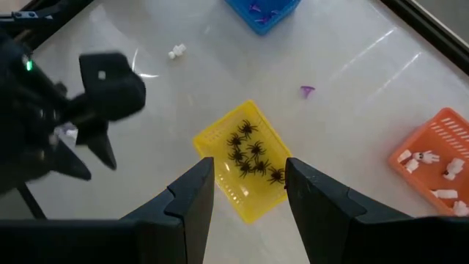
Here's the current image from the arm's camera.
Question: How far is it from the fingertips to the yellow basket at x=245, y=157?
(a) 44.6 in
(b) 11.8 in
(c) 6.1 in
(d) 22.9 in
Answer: (b)

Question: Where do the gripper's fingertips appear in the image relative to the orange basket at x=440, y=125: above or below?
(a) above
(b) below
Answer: (b)

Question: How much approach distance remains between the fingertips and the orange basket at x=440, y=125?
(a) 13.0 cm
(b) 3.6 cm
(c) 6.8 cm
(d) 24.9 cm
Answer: (d)

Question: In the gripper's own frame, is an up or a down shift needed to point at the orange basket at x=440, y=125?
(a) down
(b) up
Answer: (a)

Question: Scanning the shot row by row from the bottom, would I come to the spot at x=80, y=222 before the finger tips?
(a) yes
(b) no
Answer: (a)

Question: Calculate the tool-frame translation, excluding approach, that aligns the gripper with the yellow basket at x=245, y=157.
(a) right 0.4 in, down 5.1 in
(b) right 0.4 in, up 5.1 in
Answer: (a)

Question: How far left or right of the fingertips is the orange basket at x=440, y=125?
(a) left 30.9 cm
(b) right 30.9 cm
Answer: (b)

